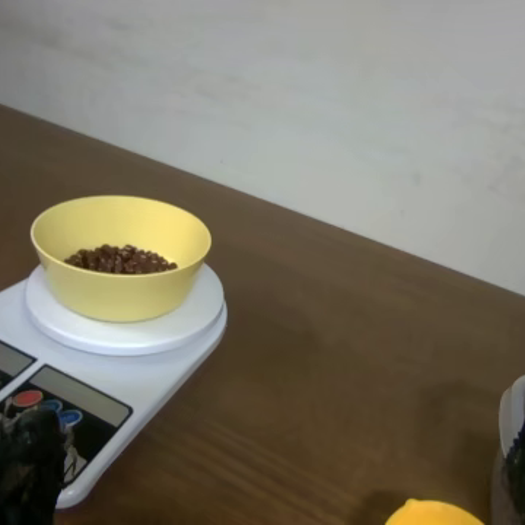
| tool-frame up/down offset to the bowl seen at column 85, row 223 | down by 54 millimeters |
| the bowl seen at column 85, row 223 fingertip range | 321 millimeters |
